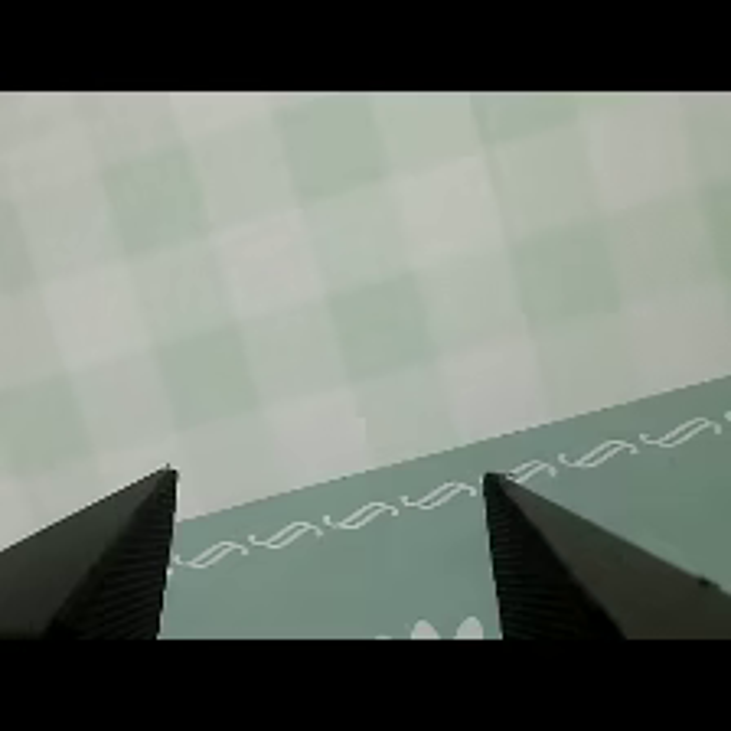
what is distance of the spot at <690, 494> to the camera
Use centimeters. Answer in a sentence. The depth is 33.2 centimetres.
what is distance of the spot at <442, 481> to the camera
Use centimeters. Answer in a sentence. The depth is 33.9 centimetres.
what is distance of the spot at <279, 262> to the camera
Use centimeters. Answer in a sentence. The depth is 33.2 centimetres.
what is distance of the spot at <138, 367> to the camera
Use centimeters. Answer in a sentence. The depth is 34.2 centimetres.
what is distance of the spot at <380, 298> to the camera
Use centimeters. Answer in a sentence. The depth is 33.1 centimetres.
